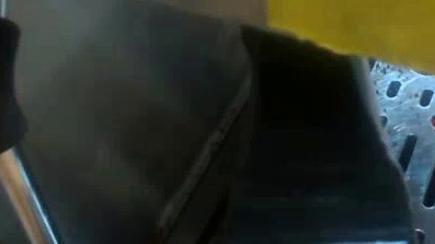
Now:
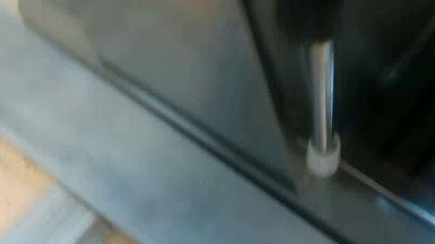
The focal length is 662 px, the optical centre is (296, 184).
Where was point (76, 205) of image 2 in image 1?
out of view
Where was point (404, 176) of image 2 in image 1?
out of view
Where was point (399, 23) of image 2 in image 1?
[154, 153]
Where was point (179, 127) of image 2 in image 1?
out of view
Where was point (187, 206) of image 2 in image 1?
out of view
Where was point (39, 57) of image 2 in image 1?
out of view
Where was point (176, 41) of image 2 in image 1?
out of view
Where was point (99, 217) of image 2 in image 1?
out of view
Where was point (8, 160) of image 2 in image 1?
out of view
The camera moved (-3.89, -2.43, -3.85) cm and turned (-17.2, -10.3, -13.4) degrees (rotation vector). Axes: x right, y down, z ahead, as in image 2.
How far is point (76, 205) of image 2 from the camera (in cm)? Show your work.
Same point in image 1: out of view, so can't triangulate
Depth by eye ≈ 30.5 cm
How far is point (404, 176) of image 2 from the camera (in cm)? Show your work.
Same point in image 1: out of view, so can't triangulate
Depth by eye ≈ 27.9 cm
